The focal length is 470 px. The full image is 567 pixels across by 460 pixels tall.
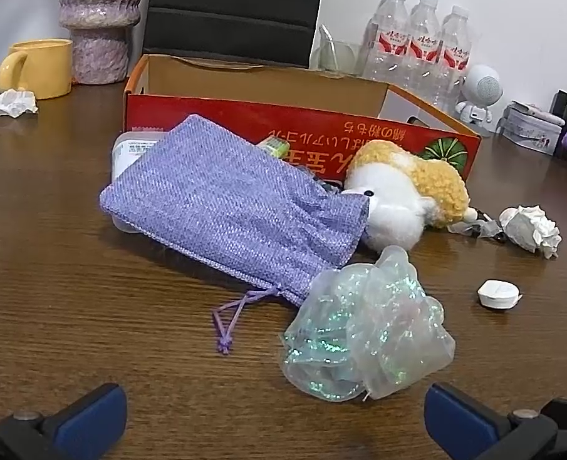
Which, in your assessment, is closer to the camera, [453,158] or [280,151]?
[280,151]

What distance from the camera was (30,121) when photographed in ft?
1.598

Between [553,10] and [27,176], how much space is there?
98.8 cm

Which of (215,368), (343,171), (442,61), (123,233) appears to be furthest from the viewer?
(442,61)

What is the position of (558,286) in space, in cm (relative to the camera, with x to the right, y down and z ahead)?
(23.2, 4.3, 34.3)

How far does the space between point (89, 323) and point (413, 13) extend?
30.57 inches

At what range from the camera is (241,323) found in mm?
243

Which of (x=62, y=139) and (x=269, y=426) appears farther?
(x=62, y=139)

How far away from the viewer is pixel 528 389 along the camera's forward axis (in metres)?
0.229

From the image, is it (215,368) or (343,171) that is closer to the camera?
(215,368)

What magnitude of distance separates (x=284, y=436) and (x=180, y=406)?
0.047 metres

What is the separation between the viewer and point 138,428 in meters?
0.173

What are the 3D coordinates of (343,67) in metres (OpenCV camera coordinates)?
(0.106, -0.290, 0.791)

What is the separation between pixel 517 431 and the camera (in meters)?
0.082

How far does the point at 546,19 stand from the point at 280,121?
0.778 meters

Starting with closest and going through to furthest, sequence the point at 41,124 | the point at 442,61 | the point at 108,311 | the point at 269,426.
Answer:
1. the point at 269,426
2. the point at 108,311
3. the point at 41,124
4. the point at 442,61

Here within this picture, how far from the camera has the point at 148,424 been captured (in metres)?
0.176

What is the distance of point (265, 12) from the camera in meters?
0.658

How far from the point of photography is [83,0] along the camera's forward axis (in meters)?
0.596

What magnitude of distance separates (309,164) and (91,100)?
1.196 ft

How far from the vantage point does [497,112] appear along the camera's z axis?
35.39 inches

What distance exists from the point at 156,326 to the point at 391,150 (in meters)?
0.231

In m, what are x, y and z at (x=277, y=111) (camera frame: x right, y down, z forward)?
(-0.005, -0.097, 0.376)
